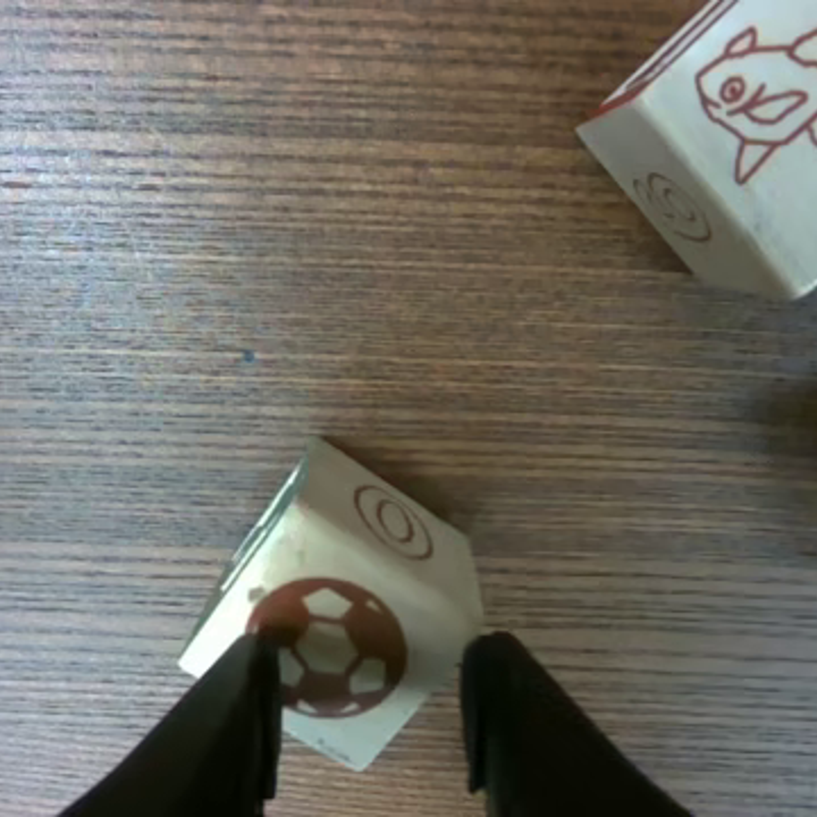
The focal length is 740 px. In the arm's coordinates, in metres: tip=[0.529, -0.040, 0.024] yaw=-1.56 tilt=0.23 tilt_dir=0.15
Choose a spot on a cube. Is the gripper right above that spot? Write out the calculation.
Cube: at (806, 110)
Where the gripper would land: (378, 664)
Offset right in the image ≈ 0.046 m
Offset up in the image ≈ 0.070 m
Image right, in the arm's axes = (cos(yaw), sin(yaw)) = (cos(-1.56), sin(-1.56)) = (0.011, -1.000)
Image up, in the arm's axes = (-sin(yaw), cos(yaw)) = (1.000, 0.011)
Move = offset right × image right + offset up × image up = 0.046 × (0.011, -1.000) + 0.070 × (1.000, 0.011) = (0.071, -0.045) m
Goal = tip + move = (0.529, -0.040) + (0.071, -0.045) = (0.600, -0.085) m
Distance to move = √(0.071² + (-0.045)²) = 0.084 m
Lined up (within 0.02 m)? 0.084 ≥ 0.02, so no
